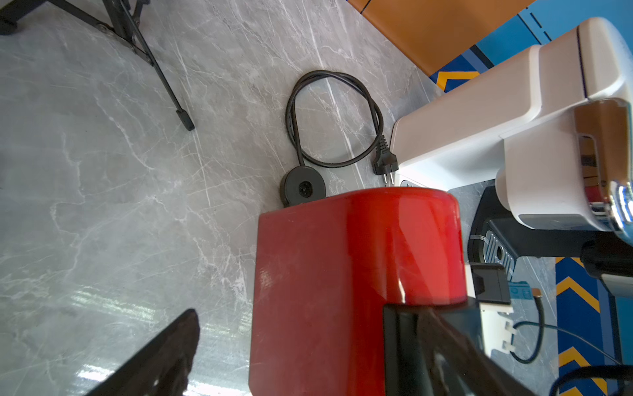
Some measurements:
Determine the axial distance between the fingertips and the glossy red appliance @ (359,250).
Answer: roughly 1.4 in
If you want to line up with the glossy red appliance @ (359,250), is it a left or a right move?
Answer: right
